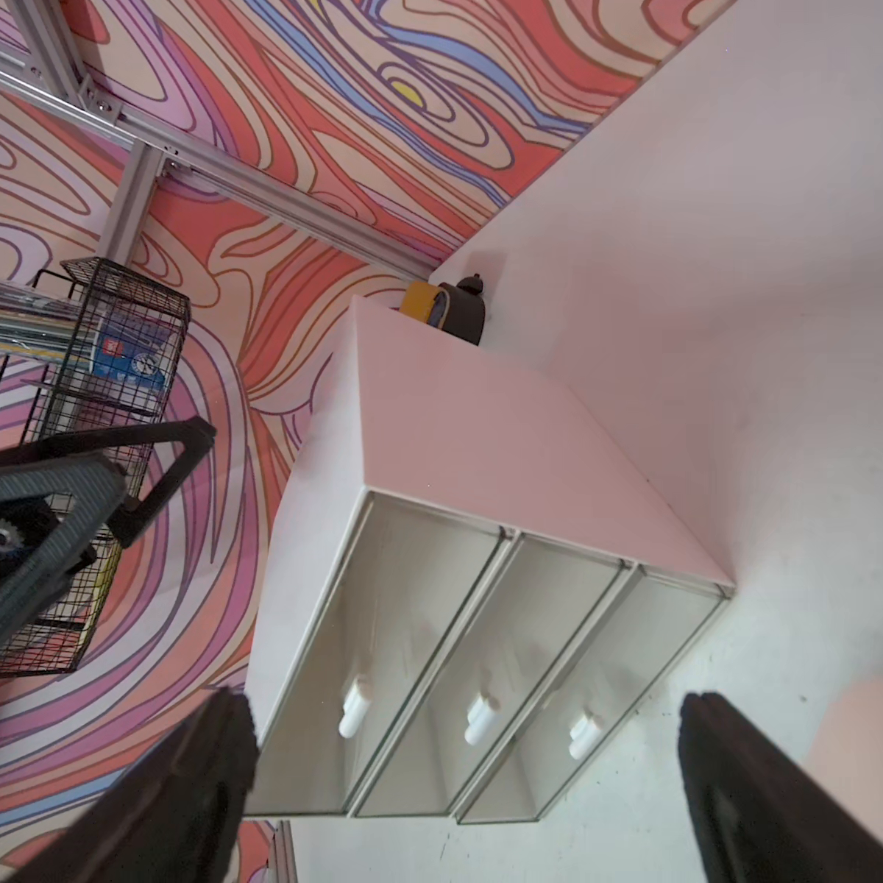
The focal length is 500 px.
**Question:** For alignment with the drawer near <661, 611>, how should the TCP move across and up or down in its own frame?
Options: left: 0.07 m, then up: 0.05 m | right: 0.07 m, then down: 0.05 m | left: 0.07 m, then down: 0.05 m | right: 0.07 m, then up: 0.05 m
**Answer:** right: 0.07 m, then down: 0.05 m

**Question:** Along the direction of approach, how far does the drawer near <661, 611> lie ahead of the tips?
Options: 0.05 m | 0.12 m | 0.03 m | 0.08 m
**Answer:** 0.08 m

